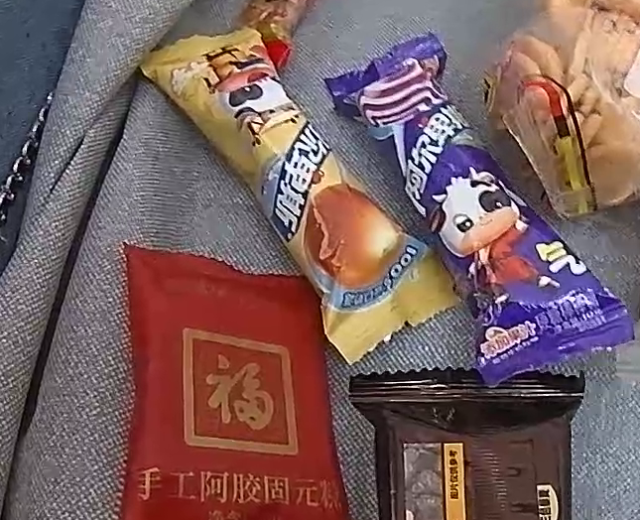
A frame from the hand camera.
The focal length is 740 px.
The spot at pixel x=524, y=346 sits 164 mm from the camera.
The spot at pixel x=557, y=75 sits 173 mm from the camera.
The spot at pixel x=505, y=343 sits 165 mm from the camera.
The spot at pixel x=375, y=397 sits 155 mm from the camera.
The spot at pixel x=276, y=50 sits 241 mm from the camera.
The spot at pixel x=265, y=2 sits 253 mm from the camera.
